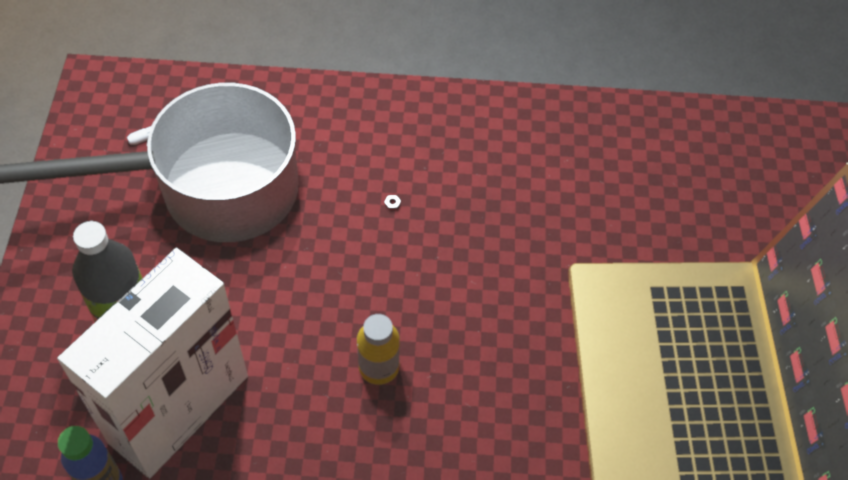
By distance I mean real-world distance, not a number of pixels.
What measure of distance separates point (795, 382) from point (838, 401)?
80 millimetres

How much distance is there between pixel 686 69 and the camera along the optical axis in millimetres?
2666

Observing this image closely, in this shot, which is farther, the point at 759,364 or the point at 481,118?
the point at 481,118

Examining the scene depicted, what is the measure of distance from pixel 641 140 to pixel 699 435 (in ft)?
1.344

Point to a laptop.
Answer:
(721, 358)

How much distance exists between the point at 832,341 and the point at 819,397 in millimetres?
61

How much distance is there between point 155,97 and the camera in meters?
1.407

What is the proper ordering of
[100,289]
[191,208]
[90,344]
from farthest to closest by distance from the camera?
[191,208] > [100,289] > [90,344]

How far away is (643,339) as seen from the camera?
122.2cm

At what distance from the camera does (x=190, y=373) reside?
1.072 m

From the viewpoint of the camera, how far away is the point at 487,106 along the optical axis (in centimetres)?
141.3

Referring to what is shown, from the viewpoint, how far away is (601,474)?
1135 mm

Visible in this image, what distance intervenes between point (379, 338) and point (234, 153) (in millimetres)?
370

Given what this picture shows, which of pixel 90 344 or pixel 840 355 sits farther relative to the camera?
pixel 840 355

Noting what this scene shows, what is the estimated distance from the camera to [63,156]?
4.438ft

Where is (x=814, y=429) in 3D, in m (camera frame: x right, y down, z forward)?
(0.406, 0.197, 1.120)

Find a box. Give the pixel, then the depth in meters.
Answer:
(158, 362), 1.003 meters

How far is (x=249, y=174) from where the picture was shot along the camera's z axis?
134.0 cm

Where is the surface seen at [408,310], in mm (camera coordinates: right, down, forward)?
(-18, 82, 1248)
